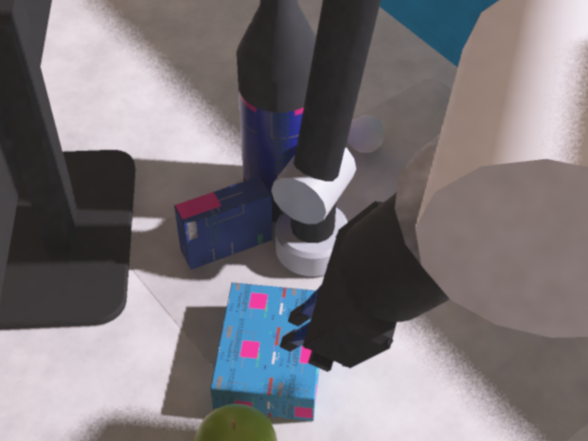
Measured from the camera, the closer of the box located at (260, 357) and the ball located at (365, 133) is the box.
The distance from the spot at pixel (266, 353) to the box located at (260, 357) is 0.6 cm.
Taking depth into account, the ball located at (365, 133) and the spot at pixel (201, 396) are 33.0 cm apart.
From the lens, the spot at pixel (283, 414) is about 80.8 cm away.
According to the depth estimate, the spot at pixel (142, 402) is 82.5 cm from the camera.
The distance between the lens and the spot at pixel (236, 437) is 73.6 cm.
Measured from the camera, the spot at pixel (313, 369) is 80.2 cm away.
